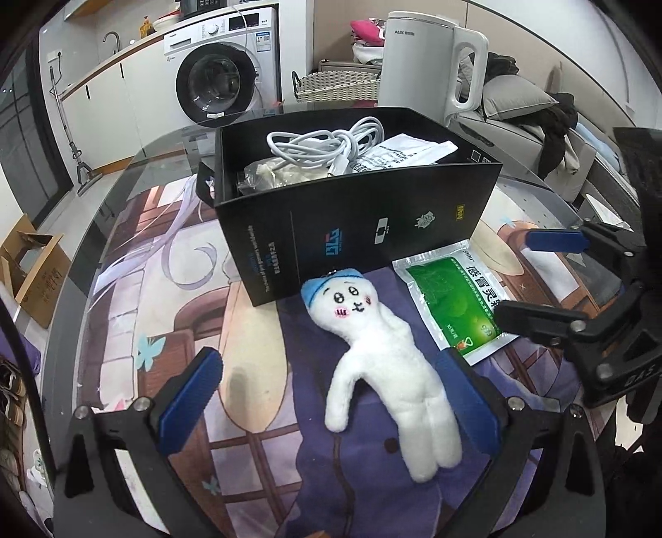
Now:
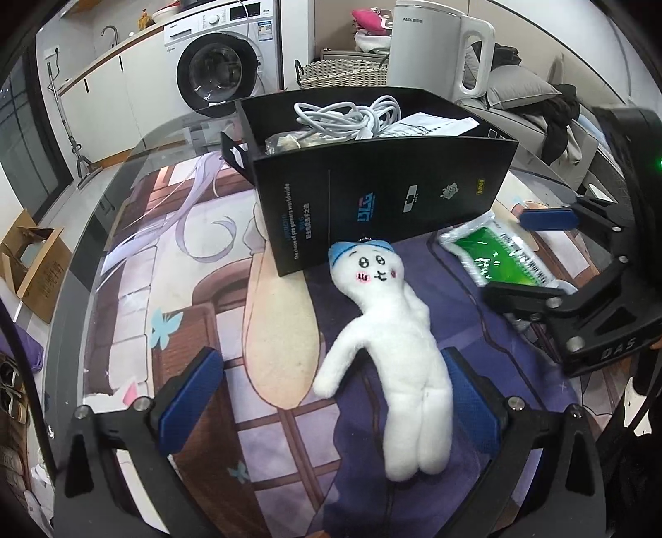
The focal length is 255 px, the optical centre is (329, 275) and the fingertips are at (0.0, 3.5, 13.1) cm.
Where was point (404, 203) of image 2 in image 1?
[375, 236]
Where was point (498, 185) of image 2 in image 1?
[480, 209]
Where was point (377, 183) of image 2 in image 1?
[345, 218]
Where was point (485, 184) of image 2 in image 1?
[465, 210]
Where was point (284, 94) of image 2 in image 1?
[263, 120]
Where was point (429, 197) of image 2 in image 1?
[402, 228]
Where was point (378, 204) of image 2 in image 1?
[346, 238]
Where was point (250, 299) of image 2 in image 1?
[225, 328]
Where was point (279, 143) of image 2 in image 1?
[257, 171]
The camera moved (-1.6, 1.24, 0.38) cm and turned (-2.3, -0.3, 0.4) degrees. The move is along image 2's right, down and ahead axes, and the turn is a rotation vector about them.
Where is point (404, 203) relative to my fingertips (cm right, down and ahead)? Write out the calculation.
Match in image 1: (375, 236)
Lens distortion: too large to triangulate
Estimated depth ≈ 13.4 cm
Right of the camera ≈ 4.2 cm
Down from the camera ≈ -4.0 cm
From the fingertips = (right, down, depth) - fingertips = (4.2, -4.0, 13.4) - (0.0, 3.5, 13.1) = (4.2, -7.5, 0.3) cm
Between the fingers? no
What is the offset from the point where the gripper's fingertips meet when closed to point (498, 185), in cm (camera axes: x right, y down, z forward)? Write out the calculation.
Match in image 1: (480, 209)
Lens distortion: too large to triangulate
Estimated depth ≈ 15.3 cm
Right of the camera ≈ 12.8 cm
Down from the camera ≈ -6.8 cm
From the fingertips = (right, down, depth) - fingertips = (12.8, -6.8, 15.3) - (0.0, 3.5, 13.1) = (12.8, -10.3, 2.2) cm
Between the fingers? no
